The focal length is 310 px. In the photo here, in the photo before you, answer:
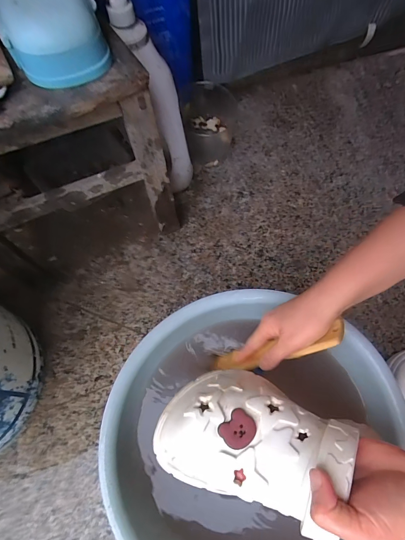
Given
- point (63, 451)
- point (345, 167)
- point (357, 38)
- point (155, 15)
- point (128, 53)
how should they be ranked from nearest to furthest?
1. point (128, 53)
2. point (63, 451)
3. point (155, 15)
4. point (345, 167)
5. point (357, 38)

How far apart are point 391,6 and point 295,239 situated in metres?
0.56

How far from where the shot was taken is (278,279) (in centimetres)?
53.6

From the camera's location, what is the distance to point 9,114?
34.4cm

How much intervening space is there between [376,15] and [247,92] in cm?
31.6

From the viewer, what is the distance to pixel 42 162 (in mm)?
615

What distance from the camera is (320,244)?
1.851ft

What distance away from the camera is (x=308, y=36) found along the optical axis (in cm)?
67.8

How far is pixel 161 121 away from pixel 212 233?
195mm

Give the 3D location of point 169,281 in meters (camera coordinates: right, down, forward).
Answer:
(-0.053, 0.027, 0.552)

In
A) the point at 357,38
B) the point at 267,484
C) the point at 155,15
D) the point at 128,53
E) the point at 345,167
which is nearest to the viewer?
the point at 267,484

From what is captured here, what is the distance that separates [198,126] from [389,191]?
420 millimetres

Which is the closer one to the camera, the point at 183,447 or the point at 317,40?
the point at 183,447

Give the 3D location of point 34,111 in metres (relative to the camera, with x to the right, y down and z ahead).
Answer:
(-0.161, -0.151, 0.345)

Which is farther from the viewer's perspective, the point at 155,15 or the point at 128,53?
the point at 155,15

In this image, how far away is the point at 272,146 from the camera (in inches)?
26.79

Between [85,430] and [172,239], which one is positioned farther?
[172,239]

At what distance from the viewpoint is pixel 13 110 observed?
0.35m

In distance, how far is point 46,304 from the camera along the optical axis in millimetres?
546

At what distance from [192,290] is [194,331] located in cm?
13.9

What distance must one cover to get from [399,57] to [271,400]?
3.072ft

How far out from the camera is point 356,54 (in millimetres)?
774

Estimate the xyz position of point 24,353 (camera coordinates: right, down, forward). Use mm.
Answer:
(-249, 124, 454)
